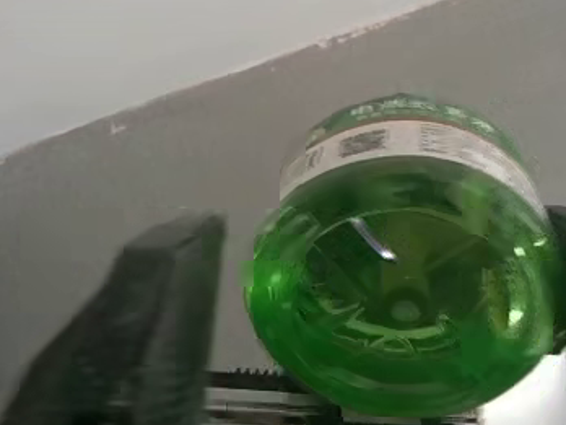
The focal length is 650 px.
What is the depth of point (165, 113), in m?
0.669
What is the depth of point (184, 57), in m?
0.582
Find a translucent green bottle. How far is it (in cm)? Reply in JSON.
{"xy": [402, 279], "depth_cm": 9.2}
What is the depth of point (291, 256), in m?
0.092
